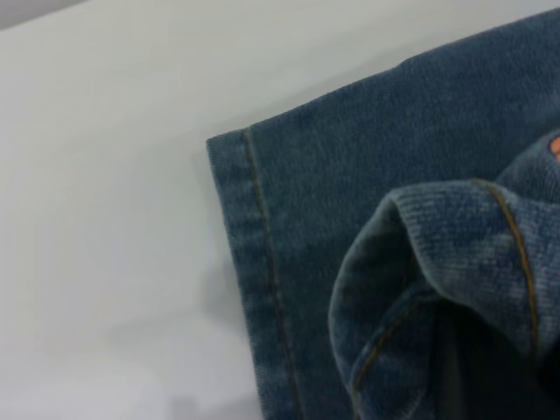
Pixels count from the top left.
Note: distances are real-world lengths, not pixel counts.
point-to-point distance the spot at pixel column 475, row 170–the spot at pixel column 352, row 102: 5.8 cm
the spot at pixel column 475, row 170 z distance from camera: 21.8 cm
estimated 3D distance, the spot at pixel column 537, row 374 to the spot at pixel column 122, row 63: 20.9 cm
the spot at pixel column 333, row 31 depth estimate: 24.2 cm
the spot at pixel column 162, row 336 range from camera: 21.2 cm
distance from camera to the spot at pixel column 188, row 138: 23.1 cm
